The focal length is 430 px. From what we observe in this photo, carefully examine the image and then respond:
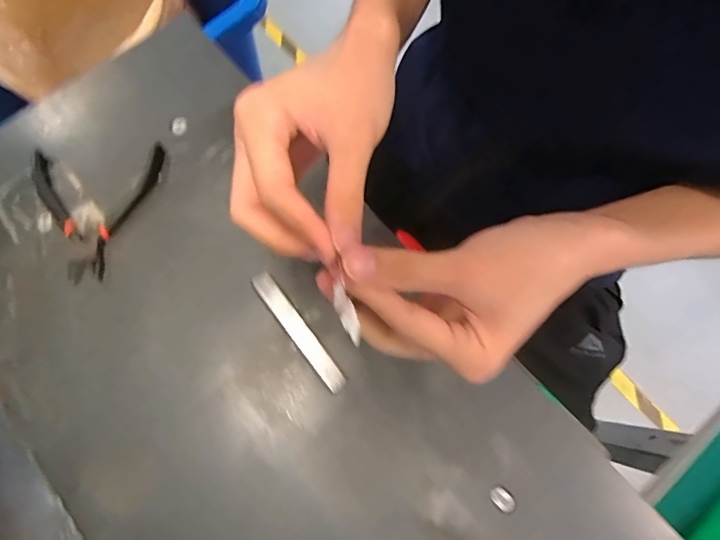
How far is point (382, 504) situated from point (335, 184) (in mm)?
220

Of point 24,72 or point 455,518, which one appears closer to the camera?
point 455,518

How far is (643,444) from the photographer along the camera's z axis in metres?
0.538

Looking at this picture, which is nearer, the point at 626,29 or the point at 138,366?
the point at 626,29

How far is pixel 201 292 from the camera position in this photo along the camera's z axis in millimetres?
315

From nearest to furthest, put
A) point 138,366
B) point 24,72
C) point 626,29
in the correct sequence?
point 626,29
point 138,366
point 24,72

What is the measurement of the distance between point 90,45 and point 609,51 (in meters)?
0.886

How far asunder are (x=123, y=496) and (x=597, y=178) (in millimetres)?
417

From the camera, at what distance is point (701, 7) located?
9.17 inches

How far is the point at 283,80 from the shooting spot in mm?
216

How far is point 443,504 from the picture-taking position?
292mm

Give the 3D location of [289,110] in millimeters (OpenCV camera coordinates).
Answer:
(-35, -80, 212)

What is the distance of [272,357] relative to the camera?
311mm

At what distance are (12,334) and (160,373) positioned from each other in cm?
11.1

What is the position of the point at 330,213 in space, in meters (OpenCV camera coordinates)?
(-0.015, -0.029, 0.214)

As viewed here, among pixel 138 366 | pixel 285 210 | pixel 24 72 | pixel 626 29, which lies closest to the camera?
pixel 285 210

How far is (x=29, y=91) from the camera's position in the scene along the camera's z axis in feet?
1.993

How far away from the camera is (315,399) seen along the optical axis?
1.011 feet

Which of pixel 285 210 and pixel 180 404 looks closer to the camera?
pixel 285 210

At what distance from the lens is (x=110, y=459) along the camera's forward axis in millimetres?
290

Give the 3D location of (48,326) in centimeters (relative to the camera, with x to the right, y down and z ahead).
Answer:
(-22.8, 4.1, 30.6)

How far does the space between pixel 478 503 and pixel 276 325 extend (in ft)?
0.604

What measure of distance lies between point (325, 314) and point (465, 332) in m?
0.130
